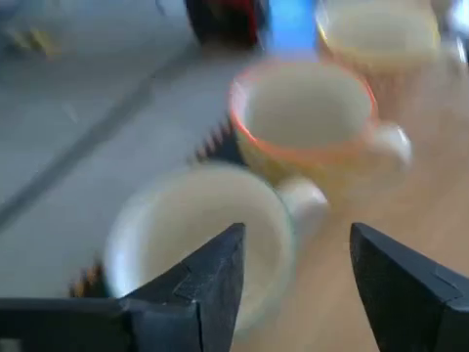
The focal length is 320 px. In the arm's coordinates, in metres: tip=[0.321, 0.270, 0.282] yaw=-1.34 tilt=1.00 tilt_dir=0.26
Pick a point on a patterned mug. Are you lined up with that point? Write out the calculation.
Patterned mug: at (314, 135)
Where the gripper would land if lowered straight down: (292, 328)
Error right in the image ≈ 0.017 m
Error up in the image ≈ 0.096 m
Image right, in the arm's axes = (cos(yaw), sin(yaw)) = (cos(-1.34), sin(-1.34)) = (0.229, -0.973)
Image up, in the arm's axes = (-sin(yaw), cos(yaw)) = (0.973, 0.229)
Move = error right · image right + error up · image up = 0.017 · (0.229, -0.973) + 0.096 · (0.973, 0.229) = (0.097, 0.005) m
Goal = tip + move = (0.321, 0.270) + (0.097, 0.005) = (0.418, 0.275) m
Distance to move = √(0.097² + 0.005²) = 0.097 m
Lined up (within 0.02 m)? 0.097 ≥ 0.02, so no
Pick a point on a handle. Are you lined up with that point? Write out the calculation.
Handle: at (305, 200)
Where the gripper would land if lowered straight down: (292, 328)
Error right in the image ≈ 0.008 m
Error up in the image ≈ 0.042 m
Image right, in the arm's axes = (cos(yaw), sin(yaw)) = (cos(-1.34), sin(-1.34)) = (0.229, -0.973)
Image up, in the arm's axes = (-sin(yaw), cos(yaw)) = (0.973, 0.229)
Move = error right · image right + error up · image up = 0.008 · (0.229, -0.973) + 0.042 · (0.973, 0.229) = (0.043, 0.002) m
Goal = tip + move = (0.321, 0.270) + (0.043, 0.002) = (0.364, 0.272) m
Distance to move = √(0.043² + 0.002²) = 0.043 m
Lined up (within 0.02 m)? 0.043 ≥ 0.02, so no
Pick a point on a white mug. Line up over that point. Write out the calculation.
White mug: at (213, 196)
Where the gripper would land if lowered straight down: (292, 328)
Error right in the image ≈ -0.042 m
Error up in the image ≈ 0.046 m
Image right, in the arm's axes = (cos(yaw), sin(yaw)) = (cos(-1.34), sin(-1.34)) = (0.229, -0.973)
Image up, in the arm's axes = (-sin(yaw), cos(yaw)) = (0.973, 0.229)
Move = error right · image right + error up · image up = -0.042 · (0.229, -0.973) + 0.046 · (0.973, 0.229) = (0.035, 0.051) m
Goal = tip + move = (0.321, 0.270) + (0.035, 0.051) = (0.356, 0.321) m
Distance to move = √(0.035² + 0.051²) = 0.062 m
Lined up before moving (within 0.02 m)? 0.062 ≥ 0.02, so no
